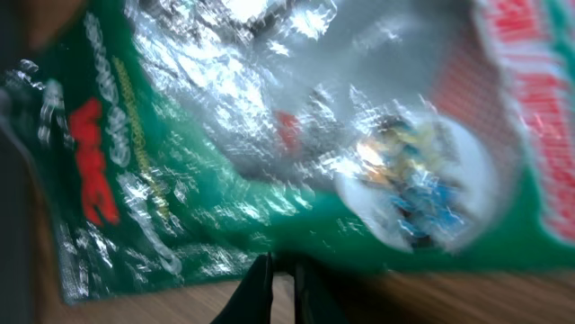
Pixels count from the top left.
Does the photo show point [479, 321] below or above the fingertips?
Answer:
below
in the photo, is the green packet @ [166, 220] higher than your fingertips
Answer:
yes
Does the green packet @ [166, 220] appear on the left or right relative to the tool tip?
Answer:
left
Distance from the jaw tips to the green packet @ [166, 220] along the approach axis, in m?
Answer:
0.026 m
